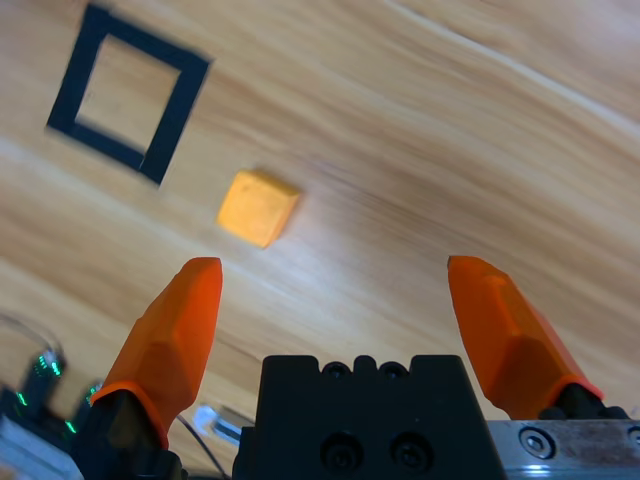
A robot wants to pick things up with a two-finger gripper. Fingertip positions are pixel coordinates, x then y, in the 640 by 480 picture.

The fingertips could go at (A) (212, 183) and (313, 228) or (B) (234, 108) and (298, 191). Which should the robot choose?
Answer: A

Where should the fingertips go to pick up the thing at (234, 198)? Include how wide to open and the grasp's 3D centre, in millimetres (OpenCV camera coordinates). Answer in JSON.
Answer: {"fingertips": [[223, 187], [299, 227]], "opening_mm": 63, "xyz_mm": [-43, -30, 288]}

